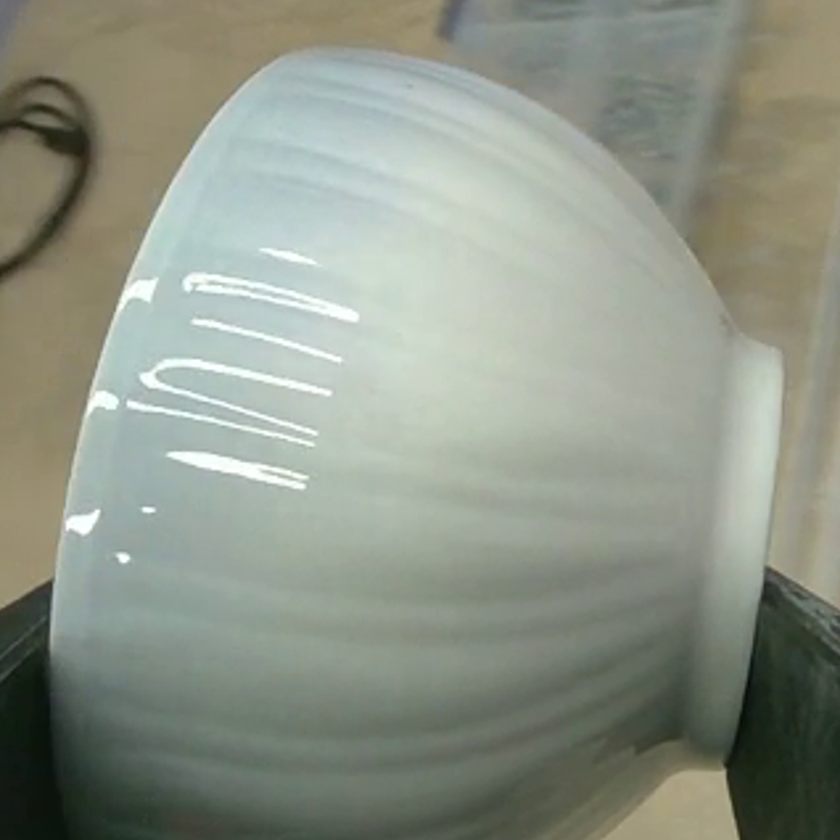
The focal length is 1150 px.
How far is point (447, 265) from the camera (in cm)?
11.1
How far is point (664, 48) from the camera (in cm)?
50.1
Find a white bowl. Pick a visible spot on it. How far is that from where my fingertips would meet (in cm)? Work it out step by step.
Where the fingertips would meet: at (424, 567), depth ≈ 14.6 cm
White bowl: at (418, 508), depth ≈ 10.2 cm
Ahead = object depth − fingertip depth = 10.2 − 14.6 = -4.4 cm
Right of the fingertips ≈ 0.0 cm
Down from the fingertips ≈ -1.6 cm
Total distance = √(ahead² + right² + down²) = √((-4.4)² + 0.0² + (-1.6)²) = 4.7 cm
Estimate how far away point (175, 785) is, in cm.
10.4
